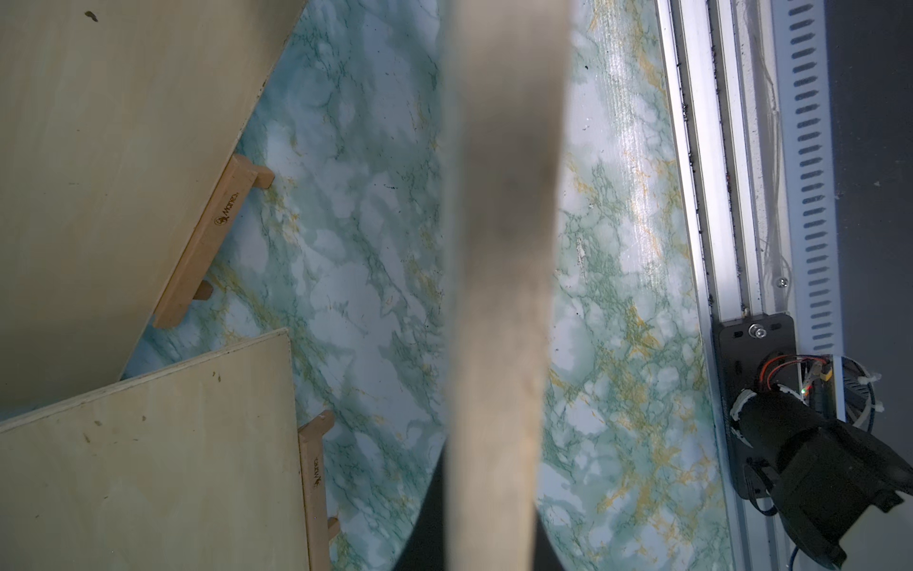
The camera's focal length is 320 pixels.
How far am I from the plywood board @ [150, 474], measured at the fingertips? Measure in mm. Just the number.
263
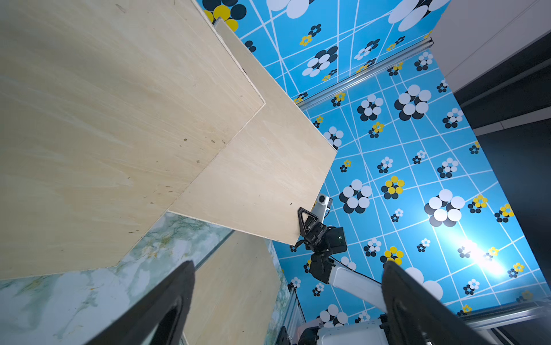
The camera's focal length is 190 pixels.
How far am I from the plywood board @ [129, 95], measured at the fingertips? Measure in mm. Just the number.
175
